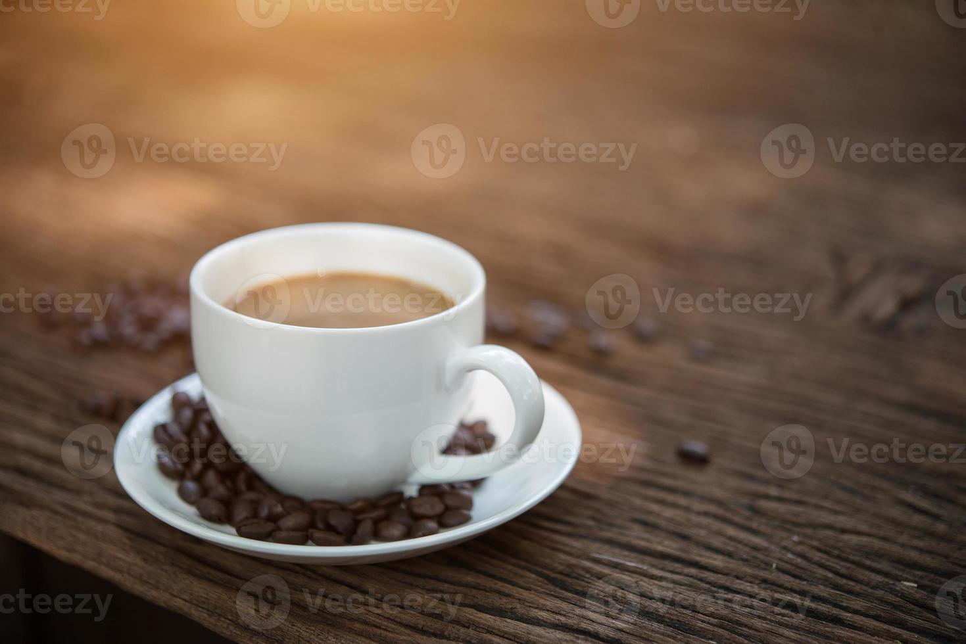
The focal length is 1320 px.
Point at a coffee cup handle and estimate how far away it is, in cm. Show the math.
Pixel: (521, 423)
Edges: (445, 482), (523, 358)
Size in pixels = √((523 − 445)² + (482 − 358)²) = 146 px
True size ≈ 4.4 cm
Distance from the camera = focal length × true size / size in pixels = 1320 × 4.4 / 146 = 39.8 cm
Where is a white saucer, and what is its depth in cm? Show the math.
Pixel: (485, 500)
Edges: (125, 489), (570, 469)
Size in pixels = √((570 − 125)² + (489 − 469)²) = 445 px
True size ≈ 13.8 cm
Distance from the camera = focal length × true size / size in pixels = 1320 × 13.8 / 445 = 40.9 cm
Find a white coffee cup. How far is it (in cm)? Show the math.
Pixel: (350, 374)
Edges: (193, 319), (541, 420)
Size in pixels = √((541 − 193)² + (420 − 319)²) = 362 px
True size ≈ 10.9 cm
Distance from the camera = focal length × true size / size in pixels = 1320 × 10.9 / 362 = 39.7 cm
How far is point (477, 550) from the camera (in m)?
0.407
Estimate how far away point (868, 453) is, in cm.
47.4
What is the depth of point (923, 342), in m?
0.577
